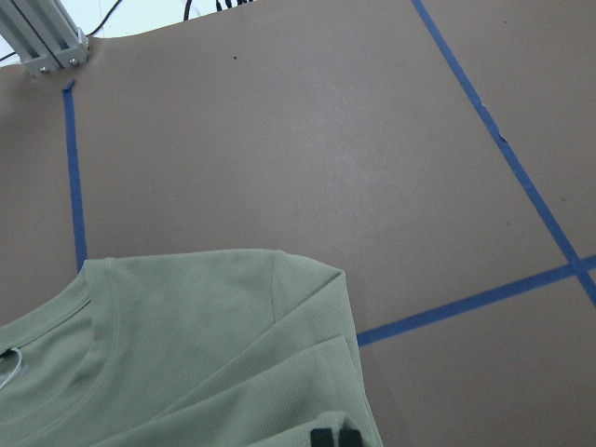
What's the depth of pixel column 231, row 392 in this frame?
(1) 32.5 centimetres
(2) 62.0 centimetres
(1) 32.5 centimetres
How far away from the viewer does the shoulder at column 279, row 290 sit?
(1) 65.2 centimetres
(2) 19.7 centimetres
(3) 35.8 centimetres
(3) 35.8 centimetres
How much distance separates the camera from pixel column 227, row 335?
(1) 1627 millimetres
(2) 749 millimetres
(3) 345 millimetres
(3) 345 millimetres
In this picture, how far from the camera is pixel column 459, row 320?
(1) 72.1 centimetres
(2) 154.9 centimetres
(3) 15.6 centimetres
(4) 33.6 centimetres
(4) 33.6 centimetres
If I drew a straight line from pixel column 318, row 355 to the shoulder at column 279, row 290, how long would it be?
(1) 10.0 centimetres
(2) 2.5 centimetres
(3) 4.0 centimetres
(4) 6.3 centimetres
(4) 6.3 centimetres
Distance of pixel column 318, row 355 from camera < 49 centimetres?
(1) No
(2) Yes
(2) Yes
